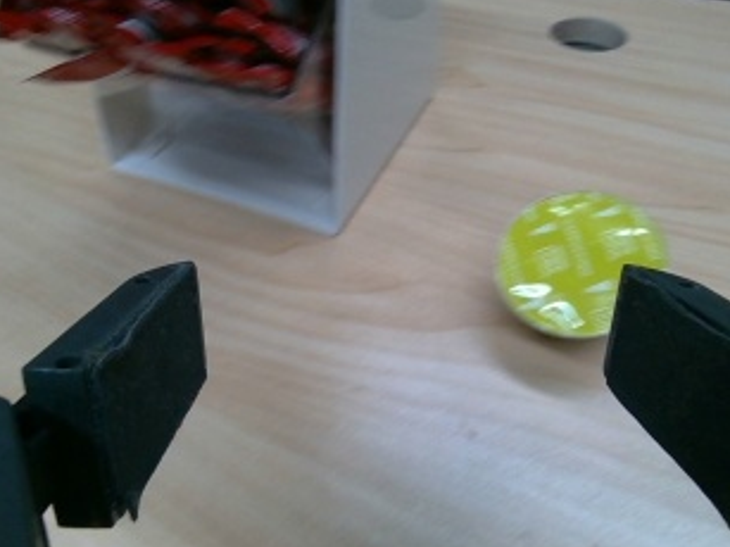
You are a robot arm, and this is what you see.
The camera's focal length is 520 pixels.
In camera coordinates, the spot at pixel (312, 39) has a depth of 17.6 cm.
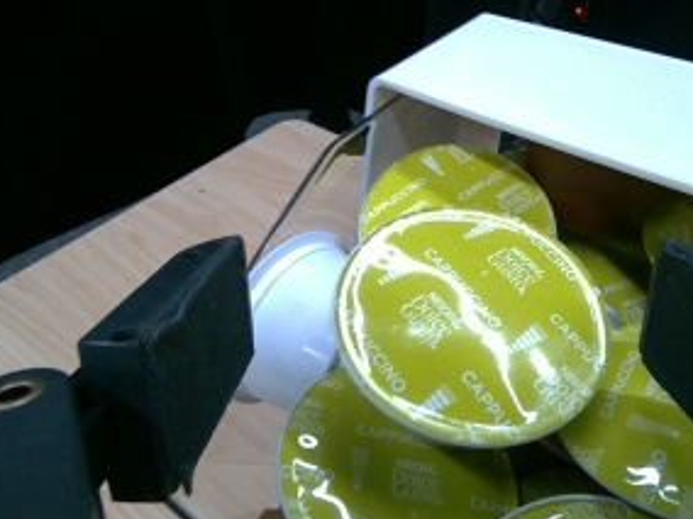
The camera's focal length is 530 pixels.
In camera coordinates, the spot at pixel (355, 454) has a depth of 10.9 cm.
